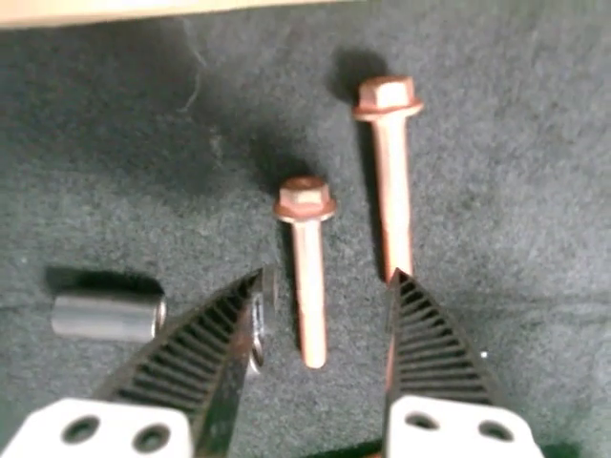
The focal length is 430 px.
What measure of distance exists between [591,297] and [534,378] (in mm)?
41

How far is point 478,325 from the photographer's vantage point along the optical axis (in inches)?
6.59

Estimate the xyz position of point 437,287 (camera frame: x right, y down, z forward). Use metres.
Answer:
(0.049, 0.022, 0.161)

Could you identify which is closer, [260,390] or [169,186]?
[169,186]

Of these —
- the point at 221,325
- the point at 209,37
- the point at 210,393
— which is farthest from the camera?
the point at 209,37

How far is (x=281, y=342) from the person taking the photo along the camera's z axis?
171 mm

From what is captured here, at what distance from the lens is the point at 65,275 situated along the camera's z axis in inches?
6.31

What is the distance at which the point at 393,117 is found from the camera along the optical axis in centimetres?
12.8

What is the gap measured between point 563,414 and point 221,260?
6.26 inches

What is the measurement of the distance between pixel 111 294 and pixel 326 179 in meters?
0.087

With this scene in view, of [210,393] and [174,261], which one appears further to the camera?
[174,261]

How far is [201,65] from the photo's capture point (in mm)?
132

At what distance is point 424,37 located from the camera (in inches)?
5.08

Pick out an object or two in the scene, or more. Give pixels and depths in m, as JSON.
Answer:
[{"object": "short bolt", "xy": [307, 287], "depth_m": 0.153}, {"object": "grey sleeve", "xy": [106, 318], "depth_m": 0.151}, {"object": "long bolt", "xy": [391, 182], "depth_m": 0.139}]

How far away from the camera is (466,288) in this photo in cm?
16.1

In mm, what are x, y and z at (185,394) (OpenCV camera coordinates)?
(-23, 32, 83)

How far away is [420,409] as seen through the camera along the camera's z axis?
0.077 metres

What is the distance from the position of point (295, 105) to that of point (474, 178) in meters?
0.065
